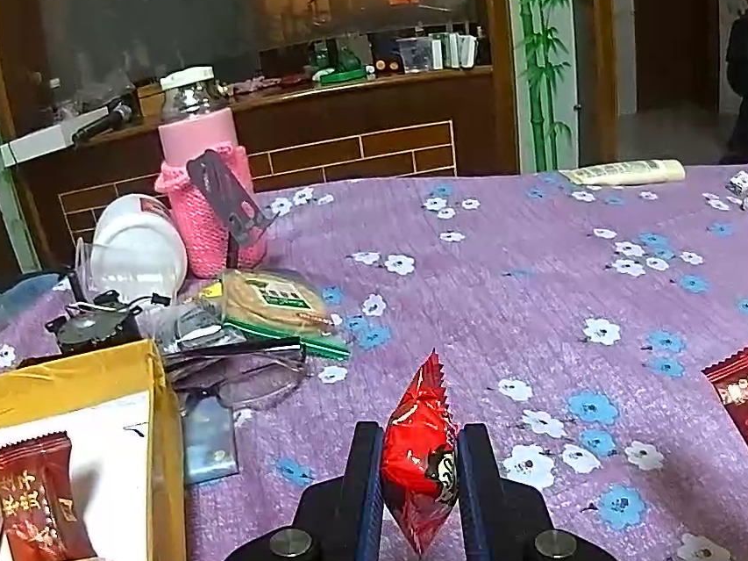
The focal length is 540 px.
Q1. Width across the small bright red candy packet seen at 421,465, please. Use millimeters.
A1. Roughly 15 millimeters.

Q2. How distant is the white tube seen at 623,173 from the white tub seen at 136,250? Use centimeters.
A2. Roughly 50.4 centimeters.

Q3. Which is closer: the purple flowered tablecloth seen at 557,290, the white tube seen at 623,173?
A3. The purple flowered tablecloth.

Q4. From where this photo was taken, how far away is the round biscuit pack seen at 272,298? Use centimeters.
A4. Roughly 35.5 centimeters.

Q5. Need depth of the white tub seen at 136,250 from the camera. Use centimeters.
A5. Roughly 39.4 centimeters.

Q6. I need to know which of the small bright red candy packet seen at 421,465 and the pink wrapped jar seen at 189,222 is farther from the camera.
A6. The pink wrapped jar.

